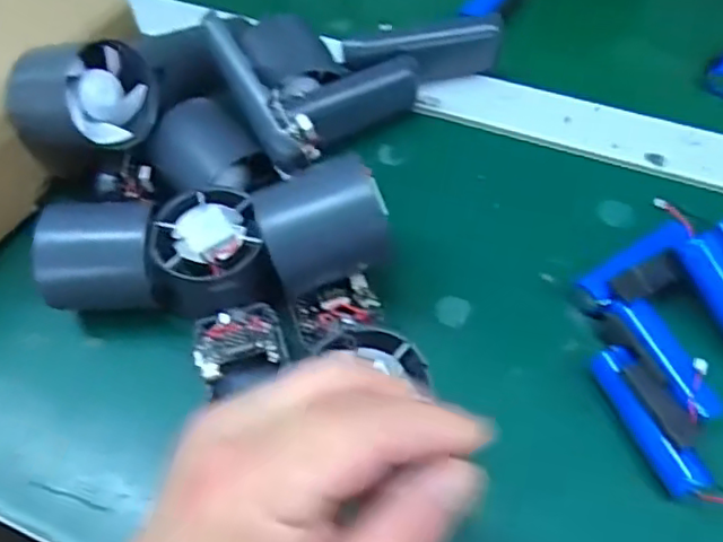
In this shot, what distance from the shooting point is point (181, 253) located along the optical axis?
0.324 meters

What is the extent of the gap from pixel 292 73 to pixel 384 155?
7.1 centimetres

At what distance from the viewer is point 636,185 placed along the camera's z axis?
1.297 feet

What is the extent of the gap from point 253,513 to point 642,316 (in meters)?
0.228

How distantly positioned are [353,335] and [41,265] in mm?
153

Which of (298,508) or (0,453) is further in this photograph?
(0,453)

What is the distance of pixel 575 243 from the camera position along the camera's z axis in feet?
1.241

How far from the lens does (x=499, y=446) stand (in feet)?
1.170

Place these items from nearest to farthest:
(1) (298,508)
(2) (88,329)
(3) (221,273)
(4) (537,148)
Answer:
1. (1) (298,508)
2. (3) (221,273)
3. (2) (88,329)
4. (4) (537,148)

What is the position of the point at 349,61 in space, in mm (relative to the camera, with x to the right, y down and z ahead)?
(-7, -125, 419)

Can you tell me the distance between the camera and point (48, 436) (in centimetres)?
33.9

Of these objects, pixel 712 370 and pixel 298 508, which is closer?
pixel 298 508

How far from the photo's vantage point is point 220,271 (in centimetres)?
32.1

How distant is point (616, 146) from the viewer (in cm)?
41.2

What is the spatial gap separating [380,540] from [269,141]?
8.01 inches

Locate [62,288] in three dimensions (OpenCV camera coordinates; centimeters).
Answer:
(-14.4, 0.8, 33.7)

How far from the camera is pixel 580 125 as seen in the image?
419 mm

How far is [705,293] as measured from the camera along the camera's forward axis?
0.337 meters

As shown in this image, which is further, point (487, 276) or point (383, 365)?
point (487, 276)

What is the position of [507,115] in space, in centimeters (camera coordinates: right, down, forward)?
(8.9, -9.4, 42.9)

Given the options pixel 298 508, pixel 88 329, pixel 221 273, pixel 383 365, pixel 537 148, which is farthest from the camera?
pixel 537 148

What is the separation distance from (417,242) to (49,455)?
0.212m

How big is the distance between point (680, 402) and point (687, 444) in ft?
0.060
